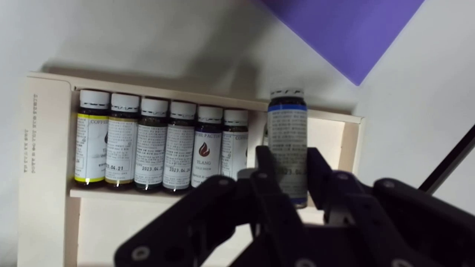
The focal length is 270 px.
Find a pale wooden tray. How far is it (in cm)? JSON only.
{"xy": [45, 174], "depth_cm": 21.9}
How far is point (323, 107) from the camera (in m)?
0.268
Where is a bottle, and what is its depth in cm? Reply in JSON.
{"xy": [287, 126], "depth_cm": 16.5}
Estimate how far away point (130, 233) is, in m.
0.257
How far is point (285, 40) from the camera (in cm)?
25.5
